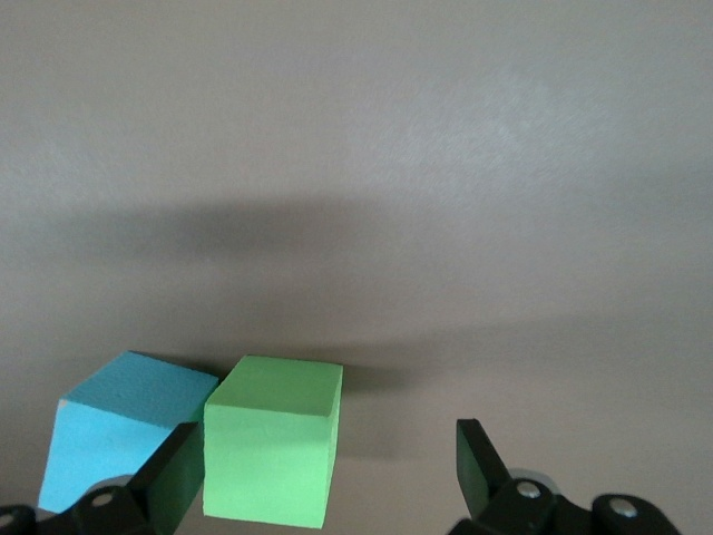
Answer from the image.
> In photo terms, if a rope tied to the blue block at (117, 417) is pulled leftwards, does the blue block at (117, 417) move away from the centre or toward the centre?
away from the centre
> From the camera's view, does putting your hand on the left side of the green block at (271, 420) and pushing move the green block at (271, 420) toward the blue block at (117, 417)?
no
